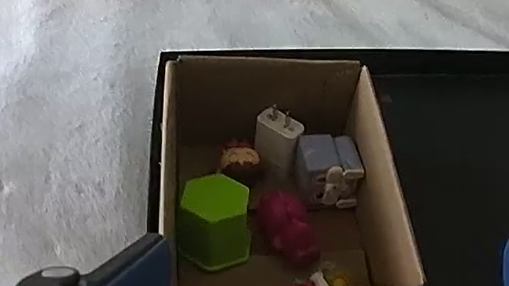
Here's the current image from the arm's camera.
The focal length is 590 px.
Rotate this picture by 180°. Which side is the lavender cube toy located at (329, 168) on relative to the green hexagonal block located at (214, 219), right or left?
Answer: left
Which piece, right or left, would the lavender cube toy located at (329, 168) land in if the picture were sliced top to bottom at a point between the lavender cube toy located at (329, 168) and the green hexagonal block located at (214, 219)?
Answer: right
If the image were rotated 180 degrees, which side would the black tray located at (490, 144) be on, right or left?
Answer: left
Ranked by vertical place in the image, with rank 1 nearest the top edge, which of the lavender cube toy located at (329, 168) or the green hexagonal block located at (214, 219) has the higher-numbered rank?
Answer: the green hexagonal block
